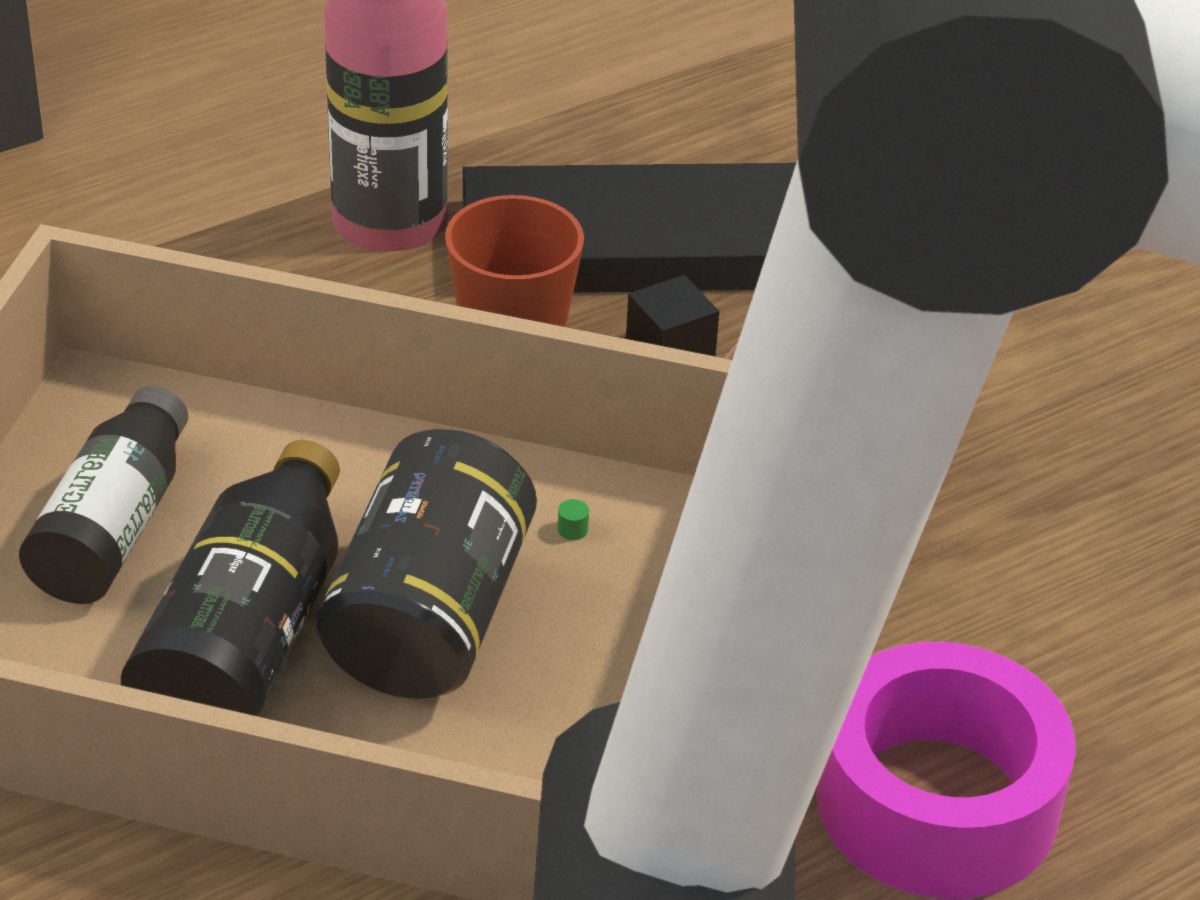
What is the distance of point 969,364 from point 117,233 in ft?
6.156

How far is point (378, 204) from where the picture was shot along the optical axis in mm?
1439

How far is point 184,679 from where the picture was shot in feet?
3.762

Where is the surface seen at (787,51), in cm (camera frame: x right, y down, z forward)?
(11.8, -25.0, 162.9)

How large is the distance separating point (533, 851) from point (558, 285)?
350 mm

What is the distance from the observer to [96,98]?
2673 millimetres

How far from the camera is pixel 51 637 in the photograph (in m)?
1.225

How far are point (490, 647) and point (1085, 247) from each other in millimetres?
607

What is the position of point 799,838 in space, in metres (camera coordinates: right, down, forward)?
(0.089, 0.173, 1.155)

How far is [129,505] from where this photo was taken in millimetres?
1242

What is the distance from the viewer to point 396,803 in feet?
3.586

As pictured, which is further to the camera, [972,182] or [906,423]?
[906,423]

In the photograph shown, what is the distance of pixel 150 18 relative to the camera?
278.8 cm

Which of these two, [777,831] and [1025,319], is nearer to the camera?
[777,831]

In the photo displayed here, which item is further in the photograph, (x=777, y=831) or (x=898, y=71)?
(x=777, y=831)

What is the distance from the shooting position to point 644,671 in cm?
84.0

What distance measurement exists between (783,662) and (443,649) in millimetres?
388

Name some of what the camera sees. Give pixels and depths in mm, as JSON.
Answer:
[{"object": "block", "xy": [673, 317], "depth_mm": 1370}, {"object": "cap", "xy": [573, 519], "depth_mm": 1278}]
